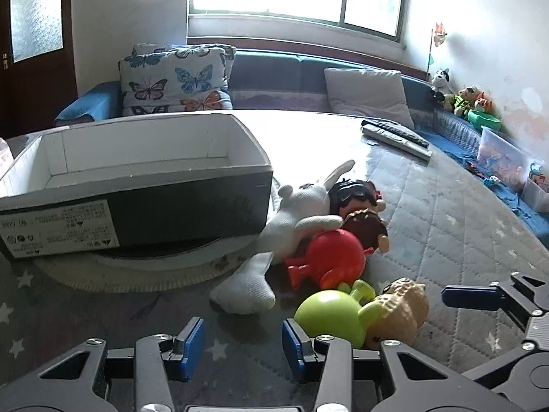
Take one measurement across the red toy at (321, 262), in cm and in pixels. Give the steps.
Physical size ≈ 6.4 cm
Opposite edges: (287, 271), (365, 251)
Size in pixels = √((365 - 287)² + (271 - 251)²) = 81 px
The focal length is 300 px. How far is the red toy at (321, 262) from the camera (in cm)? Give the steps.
Distance = focal length · physical size / size in pixels = 300 · 6.4 / 81 = 23.7 cm
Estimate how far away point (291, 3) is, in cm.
204.4
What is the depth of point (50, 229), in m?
0.233
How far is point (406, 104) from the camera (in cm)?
174.2
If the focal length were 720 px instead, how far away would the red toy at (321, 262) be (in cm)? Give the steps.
Distance = focal length · physical size / size in pixels = 720 · 6.4 / 81 = 56.9 cm
